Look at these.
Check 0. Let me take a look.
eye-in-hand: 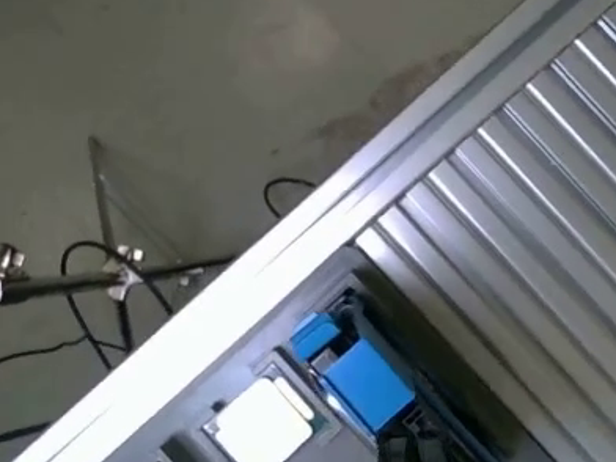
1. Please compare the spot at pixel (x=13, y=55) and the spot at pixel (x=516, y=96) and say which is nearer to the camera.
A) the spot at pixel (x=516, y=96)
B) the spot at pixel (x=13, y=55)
A)
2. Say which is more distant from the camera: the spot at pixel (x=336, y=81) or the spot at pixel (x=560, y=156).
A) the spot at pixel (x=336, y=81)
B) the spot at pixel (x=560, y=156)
A)
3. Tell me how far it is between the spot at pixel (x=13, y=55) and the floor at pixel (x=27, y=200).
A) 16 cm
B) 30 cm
B)
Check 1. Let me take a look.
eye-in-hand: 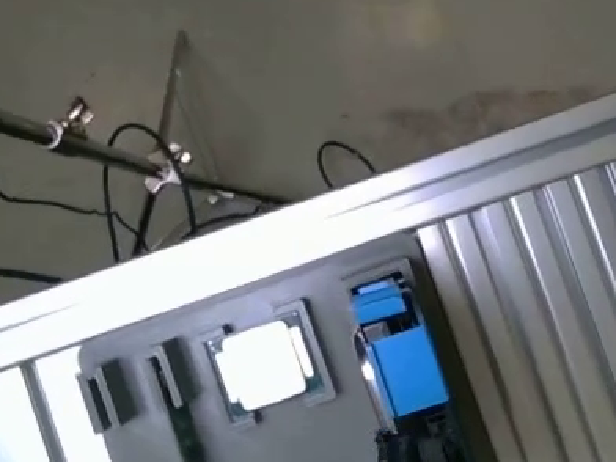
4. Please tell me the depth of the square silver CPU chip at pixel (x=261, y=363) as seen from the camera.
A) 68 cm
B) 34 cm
B)
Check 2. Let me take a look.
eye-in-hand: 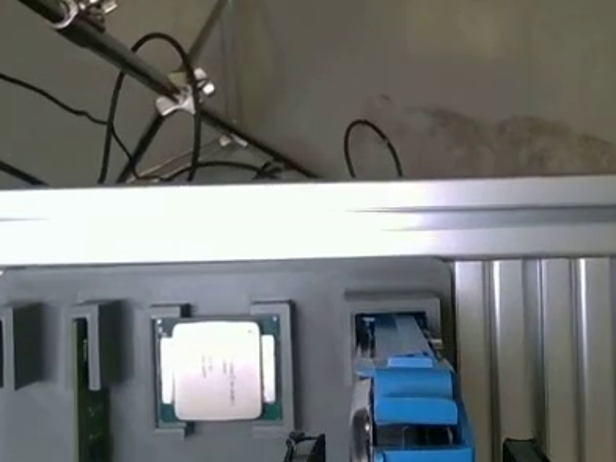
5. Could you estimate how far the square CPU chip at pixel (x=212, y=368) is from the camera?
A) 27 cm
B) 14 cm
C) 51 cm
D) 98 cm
A)
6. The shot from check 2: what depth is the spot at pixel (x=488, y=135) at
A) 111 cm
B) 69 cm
A)
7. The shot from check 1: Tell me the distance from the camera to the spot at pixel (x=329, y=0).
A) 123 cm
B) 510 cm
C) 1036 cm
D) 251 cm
A)
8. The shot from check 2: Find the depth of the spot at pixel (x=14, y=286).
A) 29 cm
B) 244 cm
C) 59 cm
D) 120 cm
A)
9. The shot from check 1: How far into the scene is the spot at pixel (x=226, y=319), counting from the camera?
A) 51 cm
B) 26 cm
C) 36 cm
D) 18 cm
C)
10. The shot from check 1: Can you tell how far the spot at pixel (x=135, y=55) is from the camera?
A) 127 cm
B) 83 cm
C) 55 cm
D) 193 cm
A)
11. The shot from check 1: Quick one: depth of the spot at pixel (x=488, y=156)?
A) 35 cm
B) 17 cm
A)
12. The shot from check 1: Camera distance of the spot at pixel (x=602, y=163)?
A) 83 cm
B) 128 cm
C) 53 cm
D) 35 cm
D)
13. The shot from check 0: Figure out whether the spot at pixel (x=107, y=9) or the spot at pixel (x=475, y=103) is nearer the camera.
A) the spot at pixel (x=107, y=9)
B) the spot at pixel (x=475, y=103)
B)
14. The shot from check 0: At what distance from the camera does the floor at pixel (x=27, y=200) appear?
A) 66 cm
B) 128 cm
B)
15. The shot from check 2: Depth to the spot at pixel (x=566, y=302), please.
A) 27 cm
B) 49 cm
A)
